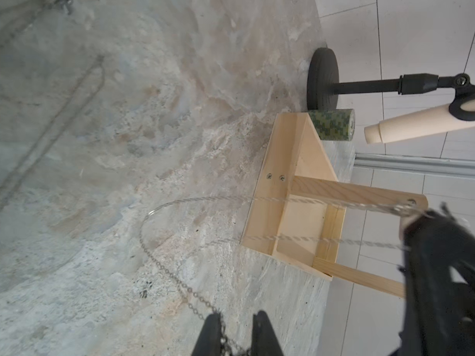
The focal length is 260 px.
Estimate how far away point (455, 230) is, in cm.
12.1
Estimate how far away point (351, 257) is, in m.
0.698
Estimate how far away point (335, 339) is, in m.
0.646
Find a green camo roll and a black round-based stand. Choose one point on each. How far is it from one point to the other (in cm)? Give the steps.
Green camo roll: pixel (335, 126), depth ≈ 33.4 cm
Black round-based stand: pixel (323, 80), depth ≈ 36.8 cm
Gap across the image ≈ 6.8 cm
Depth gap = 36.8 − 33.4 = 3.4 cm
Straight-line distance = √(gap across the image² + depth gap²) = √(6.8² + 3.4²) = 7.6 cm
